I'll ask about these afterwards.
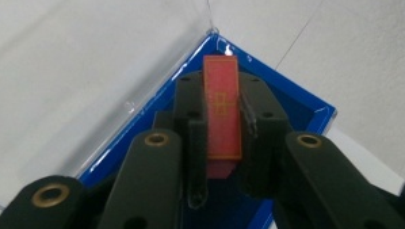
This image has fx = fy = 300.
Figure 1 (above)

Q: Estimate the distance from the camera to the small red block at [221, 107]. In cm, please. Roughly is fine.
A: That's 10 centimetres.
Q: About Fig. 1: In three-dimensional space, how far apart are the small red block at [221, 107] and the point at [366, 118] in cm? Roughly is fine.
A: roughly 12 centimetres
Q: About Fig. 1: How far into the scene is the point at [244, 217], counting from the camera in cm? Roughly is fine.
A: It's 13 centimetres away.
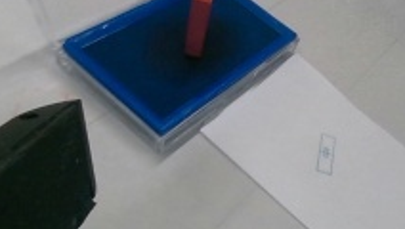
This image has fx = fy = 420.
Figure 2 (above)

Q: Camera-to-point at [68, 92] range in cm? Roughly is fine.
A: The depth is 26 centimetres.
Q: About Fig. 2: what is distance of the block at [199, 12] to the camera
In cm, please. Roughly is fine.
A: The depth is 24 centimetres.
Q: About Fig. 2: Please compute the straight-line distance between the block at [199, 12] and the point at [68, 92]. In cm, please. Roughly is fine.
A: It's about 9 centimetres.
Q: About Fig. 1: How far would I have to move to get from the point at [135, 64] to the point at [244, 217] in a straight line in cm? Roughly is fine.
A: Roughly 11 centimetres.
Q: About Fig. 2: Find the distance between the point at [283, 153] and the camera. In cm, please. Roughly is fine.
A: Roughly 25 centimetres.
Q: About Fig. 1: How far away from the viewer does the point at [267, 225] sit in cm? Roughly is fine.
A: Approximately 13 centimetres.
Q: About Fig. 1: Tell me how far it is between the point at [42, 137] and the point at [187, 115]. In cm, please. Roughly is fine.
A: About 10 centimetres, straight-line.
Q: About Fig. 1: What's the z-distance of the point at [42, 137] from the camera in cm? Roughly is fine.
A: It's roughly 15 centimetres from the lens.
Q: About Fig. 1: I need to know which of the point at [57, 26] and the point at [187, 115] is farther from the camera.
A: The point at [57, 26] is the more distant one.
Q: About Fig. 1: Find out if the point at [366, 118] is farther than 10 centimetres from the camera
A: Yes.
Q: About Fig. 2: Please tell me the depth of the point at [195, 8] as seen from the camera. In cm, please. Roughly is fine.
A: The depth is 24 centimetres.
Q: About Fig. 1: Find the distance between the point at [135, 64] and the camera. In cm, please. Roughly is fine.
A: It's 18 centimetres away.
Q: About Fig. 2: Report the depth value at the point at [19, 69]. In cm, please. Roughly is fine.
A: Around 26 centimetres.
